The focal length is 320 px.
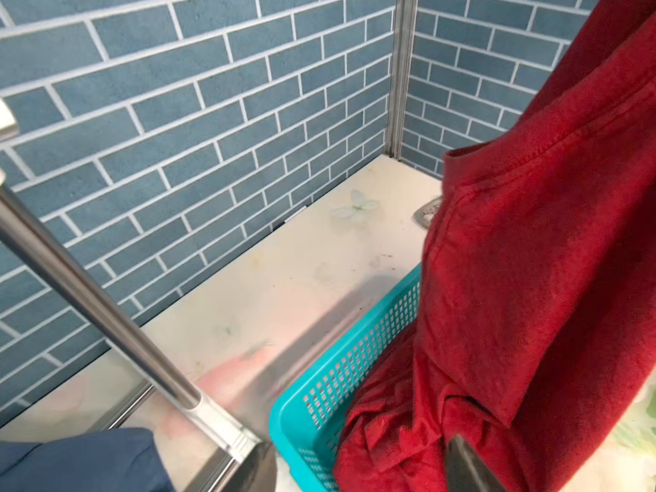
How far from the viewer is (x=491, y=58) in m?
0.616

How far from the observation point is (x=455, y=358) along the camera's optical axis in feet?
0.844

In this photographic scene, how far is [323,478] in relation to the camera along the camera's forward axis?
0.317 meters

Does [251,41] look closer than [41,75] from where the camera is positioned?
No

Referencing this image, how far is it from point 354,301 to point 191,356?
26.9 cm

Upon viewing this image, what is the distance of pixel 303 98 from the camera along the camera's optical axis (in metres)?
0.618

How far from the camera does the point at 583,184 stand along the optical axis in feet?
0.475

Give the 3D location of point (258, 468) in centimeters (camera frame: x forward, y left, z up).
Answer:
(7.9, 1.7, -5.2)

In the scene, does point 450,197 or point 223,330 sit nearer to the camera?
point 450,197

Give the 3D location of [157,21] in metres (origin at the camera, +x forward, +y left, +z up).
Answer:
(0.402, 0.193, 0.240)

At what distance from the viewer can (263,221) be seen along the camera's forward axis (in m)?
0.675

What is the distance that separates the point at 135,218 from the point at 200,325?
181mm

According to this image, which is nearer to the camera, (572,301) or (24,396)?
(572,301)

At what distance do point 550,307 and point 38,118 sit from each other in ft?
1.605

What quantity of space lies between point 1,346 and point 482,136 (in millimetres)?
870

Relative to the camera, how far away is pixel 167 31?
16.28 inches

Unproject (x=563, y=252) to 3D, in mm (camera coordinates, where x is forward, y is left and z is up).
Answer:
(160, -128, -3)

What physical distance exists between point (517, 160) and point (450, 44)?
0.625m

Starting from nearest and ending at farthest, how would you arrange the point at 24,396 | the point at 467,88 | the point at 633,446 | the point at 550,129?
the point at 550,129
the point at 633,446
the point at 24,396
the point at 467,88

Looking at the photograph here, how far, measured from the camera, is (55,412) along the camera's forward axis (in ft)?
1.543

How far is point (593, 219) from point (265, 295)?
1.648 ft

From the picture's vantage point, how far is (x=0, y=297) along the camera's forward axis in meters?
0.404

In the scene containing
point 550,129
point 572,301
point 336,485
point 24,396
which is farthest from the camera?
point 24,396
